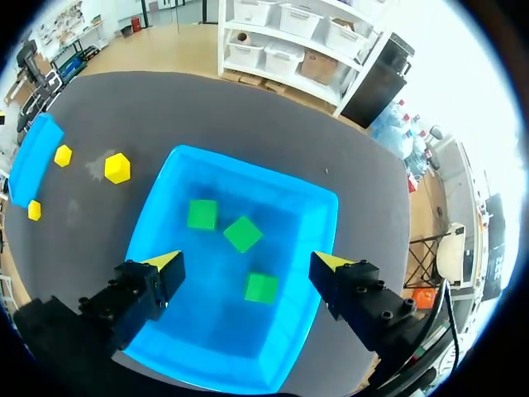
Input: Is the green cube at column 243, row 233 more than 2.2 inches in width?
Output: No
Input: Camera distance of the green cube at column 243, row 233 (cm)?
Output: About 16.8 centimeters
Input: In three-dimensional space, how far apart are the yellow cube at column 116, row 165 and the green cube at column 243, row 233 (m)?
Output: About 0.195 meters
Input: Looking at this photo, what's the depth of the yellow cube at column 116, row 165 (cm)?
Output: About 18.3 centimeters
